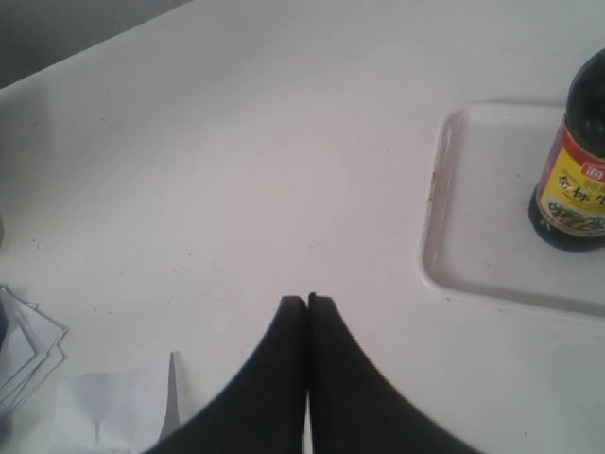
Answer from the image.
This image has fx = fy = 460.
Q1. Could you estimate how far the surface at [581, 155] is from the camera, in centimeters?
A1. 27.5 centimeters

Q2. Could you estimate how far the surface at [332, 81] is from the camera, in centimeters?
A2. 52.4 centimeters

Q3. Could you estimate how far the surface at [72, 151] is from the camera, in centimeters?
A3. 56.6 centimeters

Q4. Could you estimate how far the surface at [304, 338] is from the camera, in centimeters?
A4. 9.3 centimeters

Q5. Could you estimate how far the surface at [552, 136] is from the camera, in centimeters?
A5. 42.5 centimeters

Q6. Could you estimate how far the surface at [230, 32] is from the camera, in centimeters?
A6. 60.2 centimeters

